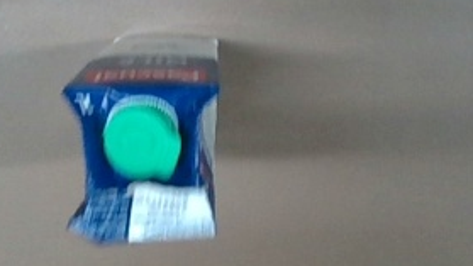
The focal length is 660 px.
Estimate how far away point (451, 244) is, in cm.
51.2
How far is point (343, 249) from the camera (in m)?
0.51
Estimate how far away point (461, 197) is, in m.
0.50
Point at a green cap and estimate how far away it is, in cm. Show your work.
Position in the image: (139, 129)
Endpoints: (103, 138), (180, 142)
Span in pixels = sqrt((180 - 103)**2 + (142 - 138)**2) = 77 px
Actual span ~ 3.3 cm
Distance from the camera = focal length * actual span / span in pixels = 660 * 3.3 / 77 = 28.3 cm
